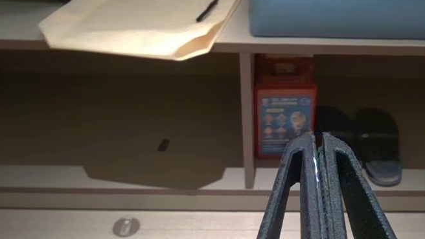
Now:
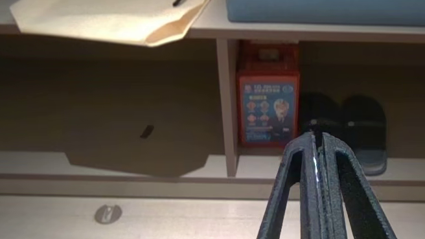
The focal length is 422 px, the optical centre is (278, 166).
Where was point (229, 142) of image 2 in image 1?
[248, 154]
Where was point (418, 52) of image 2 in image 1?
out of view
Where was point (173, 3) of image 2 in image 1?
[197, 19]
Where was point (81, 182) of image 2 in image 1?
[100, 196]
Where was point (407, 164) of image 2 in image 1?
[421, 175]
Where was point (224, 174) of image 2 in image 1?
[242, 186]
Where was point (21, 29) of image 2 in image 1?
[50, 45]
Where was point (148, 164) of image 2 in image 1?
[166, 177]
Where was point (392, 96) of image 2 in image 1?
[403, 108]
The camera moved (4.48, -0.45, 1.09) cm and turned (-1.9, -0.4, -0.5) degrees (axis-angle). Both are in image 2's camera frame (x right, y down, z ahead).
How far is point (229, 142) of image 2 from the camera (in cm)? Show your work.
In image 1: (248, 154)
Lens distortion: small
Corrected for the turn = (248, 154) rotated by (1.9, 0.4, 0.5) degrees = (251, 140)
Parallax in x = 251 − 229 = 22 px
Pixels from centre = 251 − 278 = -27 px
Depth = (focal length × move right − pixels from centre × move ahead) / parallax = (422 × 4.48 − (-27) × 1.09) / 22 = (1890.56 − (-29.43)) / 22 = 1919.99 / 22 = 87.3 cm
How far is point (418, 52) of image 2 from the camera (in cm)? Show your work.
In image 1: out of view, so can't triangulate
Estimated depth ≈ 126.4 cm
